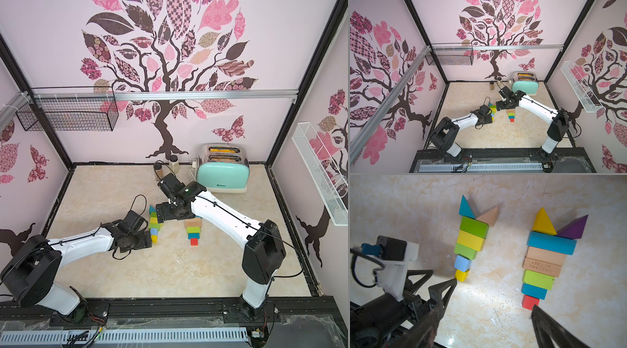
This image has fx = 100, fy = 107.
Q1. With 8 cm more along my pointing direction, would I still be short of the small yellow cube located at column 461, row 275?
A1. yes

Q2. How far do I need to slide sideways to line up with the small yellow cube located at column 461, row 275?
A2. left: 6 cm

